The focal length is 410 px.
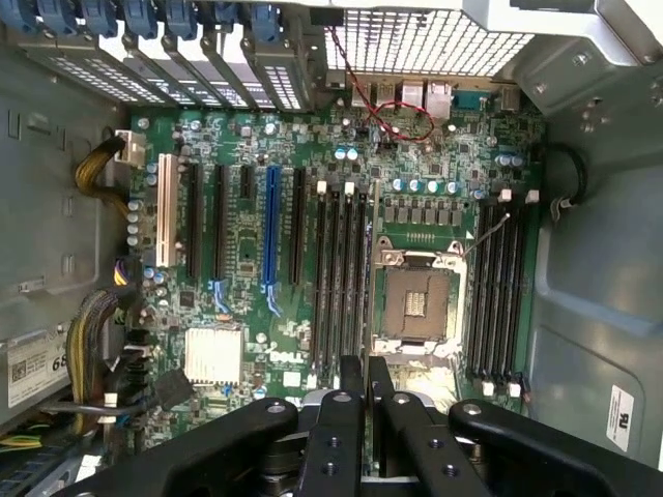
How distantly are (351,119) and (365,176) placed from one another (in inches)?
1.76

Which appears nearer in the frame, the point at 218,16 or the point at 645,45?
the point at 645,45

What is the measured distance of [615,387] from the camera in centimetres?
21.9

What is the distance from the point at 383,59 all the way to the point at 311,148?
0.09 m

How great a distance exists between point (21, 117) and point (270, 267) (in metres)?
0.18

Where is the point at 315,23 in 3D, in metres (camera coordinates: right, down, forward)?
(-0.007, -0.105, 0.185)

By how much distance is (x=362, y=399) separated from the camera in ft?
0.37

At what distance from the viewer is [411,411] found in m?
0.10

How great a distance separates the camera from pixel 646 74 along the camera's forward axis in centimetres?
18.1

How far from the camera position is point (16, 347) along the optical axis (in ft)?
0.75

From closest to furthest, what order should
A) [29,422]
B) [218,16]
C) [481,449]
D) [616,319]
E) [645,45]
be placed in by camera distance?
[481,449], [645,45], [218,16], [616,319], [29,422]

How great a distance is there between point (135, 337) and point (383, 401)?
0.900 feet

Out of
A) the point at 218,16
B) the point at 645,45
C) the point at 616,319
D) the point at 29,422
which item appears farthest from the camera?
the point at 29,422

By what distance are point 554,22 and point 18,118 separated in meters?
0.27

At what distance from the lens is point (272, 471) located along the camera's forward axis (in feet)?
0.32

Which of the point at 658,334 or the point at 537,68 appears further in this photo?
the point at 537,68

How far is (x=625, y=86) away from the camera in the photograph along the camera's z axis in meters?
0.20

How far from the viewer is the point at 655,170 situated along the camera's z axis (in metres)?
0.20

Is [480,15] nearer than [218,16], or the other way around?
[480,15]

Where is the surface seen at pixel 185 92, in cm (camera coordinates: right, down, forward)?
(-10.1, -11.2, 28.2)

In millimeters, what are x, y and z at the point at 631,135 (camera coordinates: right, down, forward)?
(159, -63, 214)

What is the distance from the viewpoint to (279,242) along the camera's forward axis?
0.32 m

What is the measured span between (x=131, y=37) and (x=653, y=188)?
0.27 m
